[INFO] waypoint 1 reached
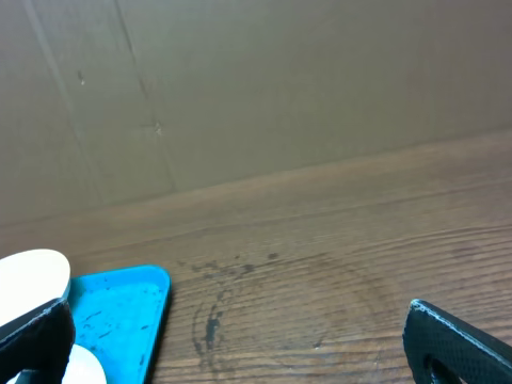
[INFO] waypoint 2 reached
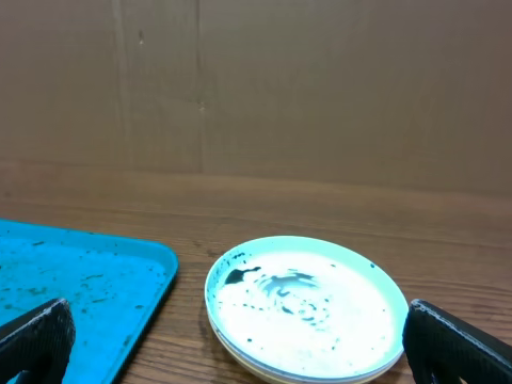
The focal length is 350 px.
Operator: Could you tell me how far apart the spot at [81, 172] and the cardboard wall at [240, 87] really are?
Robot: 33.4 cm
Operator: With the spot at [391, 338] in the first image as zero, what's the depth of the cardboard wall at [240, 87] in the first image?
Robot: 27.5 cm
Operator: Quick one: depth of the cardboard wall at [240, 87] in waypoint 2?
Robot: 56.6 cm
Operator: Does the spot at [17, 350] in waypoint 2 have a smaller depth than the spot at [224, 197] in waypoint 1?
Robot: yes
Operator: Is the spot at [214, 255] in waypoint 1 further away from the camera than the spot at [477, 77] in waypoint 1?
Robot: no
